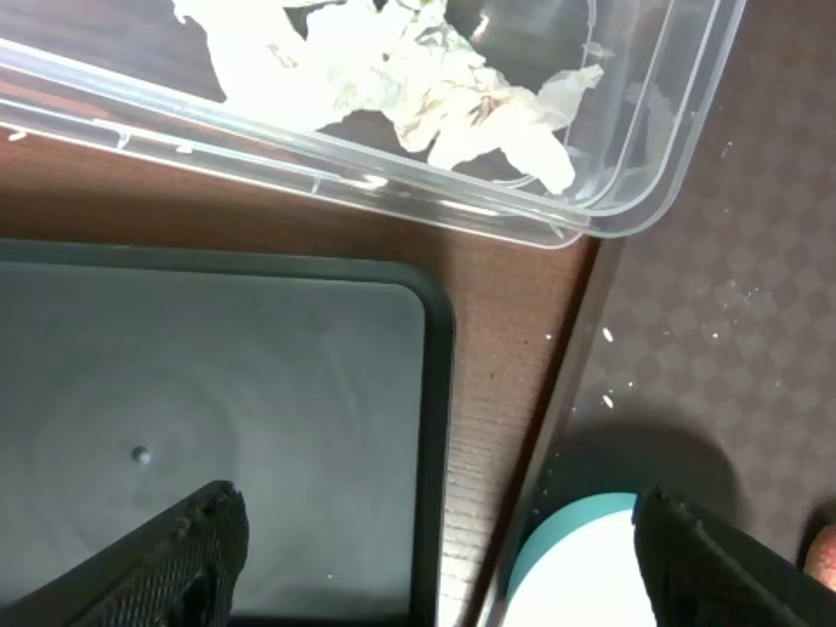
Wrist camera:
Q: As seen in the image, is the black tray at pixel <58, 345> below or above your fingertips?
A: The black tray at pixel <58, 345> appears above the fingertips in the image.
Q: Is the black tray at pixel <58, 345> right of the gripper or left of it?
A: To bring the tool in line with the black tray at pixel <58, 345>, nudge it left.
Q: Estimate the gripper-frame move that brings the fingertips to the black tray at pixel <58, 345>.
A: The fingertips will meet the black tray at pixel <58, 345> after a gripper-frame move of 0.168 m to the left, 0.049 m down and 0.146 m forward.
